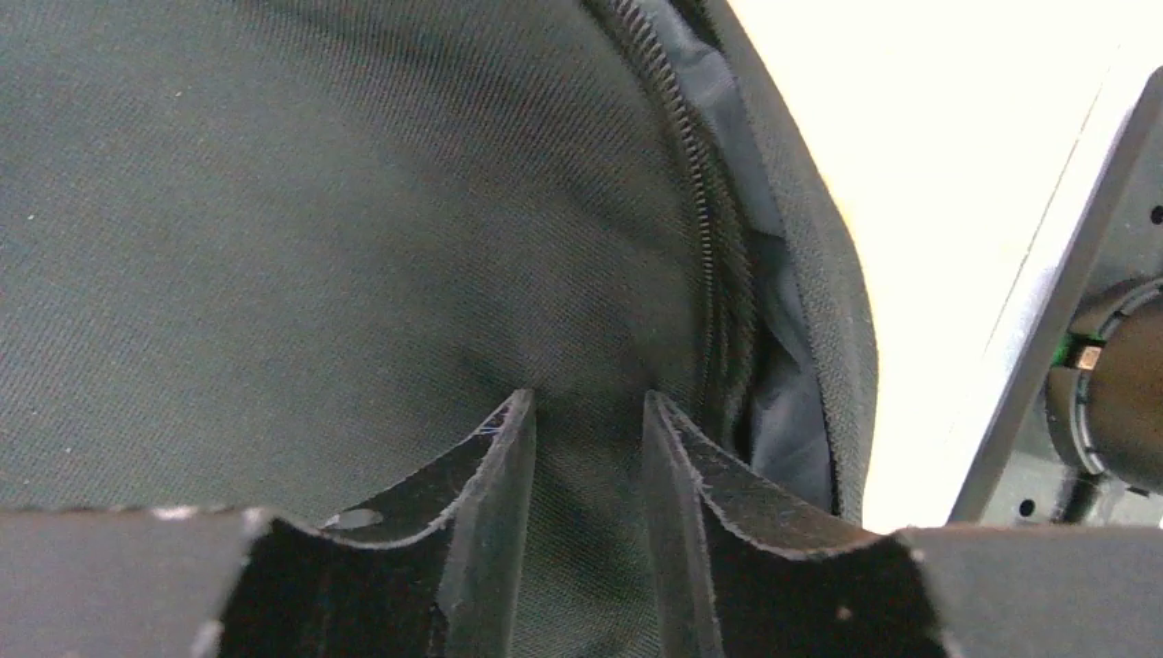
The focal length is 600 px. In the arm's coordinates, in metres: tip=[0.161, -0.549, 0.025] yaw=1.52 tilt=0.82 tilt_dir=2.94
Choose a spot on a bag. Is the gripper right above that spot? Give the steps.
Bag: pixel (373, 213)
Where the gripper would land: (586, 404)
Error right in the image ≈ -0.050 m
Error up in the image ≈ 0.046 m
Image right, in the arm's axes = (cos(yaw), sin(yaw)) = (cos(1.52), sin(1.52)) = (0.051, 0.999)
Image up, in the arm's axes = (-sin(yaw), cos(yaw)) = (-0.999, 0.051)
Move = error right · image right + error up · image up = -0.050 · (0.051, 0.999) + 0.046 · (-0.999, 0.051) = (-0.049, -0.048) m
Target = tip + move = (0.161, -0.549) + (-0.049, -0.048) = (0.112, -0.597) m
Length of the move = √((-0.049)² + (-0.048)²) = 0.069 m
Lined up (within 0.02 m)? 0.069 ≥ 0.02, so no
